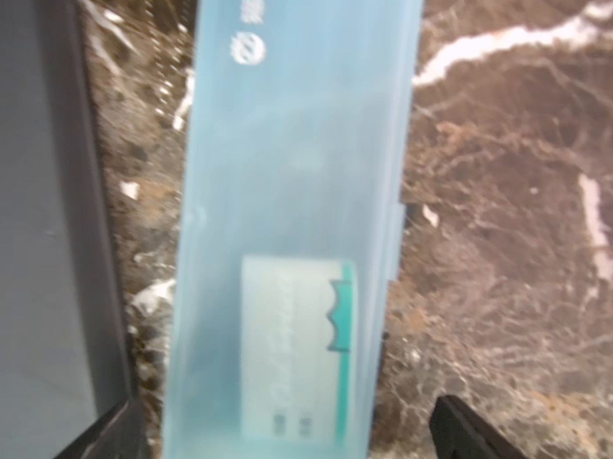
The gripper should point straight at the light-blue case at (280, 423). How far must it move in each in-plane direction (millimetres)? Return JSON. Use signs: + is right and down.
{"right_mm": -1, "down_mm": 13}
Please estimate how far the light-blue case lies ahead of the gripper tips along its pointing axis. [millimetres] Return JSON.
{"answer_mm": 7}
